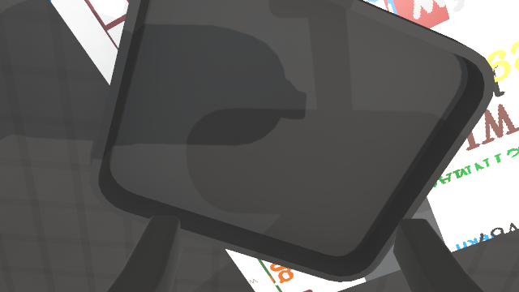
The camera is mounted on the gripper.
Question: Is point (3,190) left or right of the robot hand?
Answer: left

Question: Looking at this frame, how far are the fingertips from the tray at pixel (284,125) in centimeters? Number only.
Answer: 10.5

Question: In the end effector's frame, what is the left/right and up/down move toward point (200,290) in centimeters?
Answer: left 5.0, down 13.4

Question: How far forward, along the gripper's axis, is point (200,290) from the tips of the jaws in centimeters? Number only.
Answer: 11.3

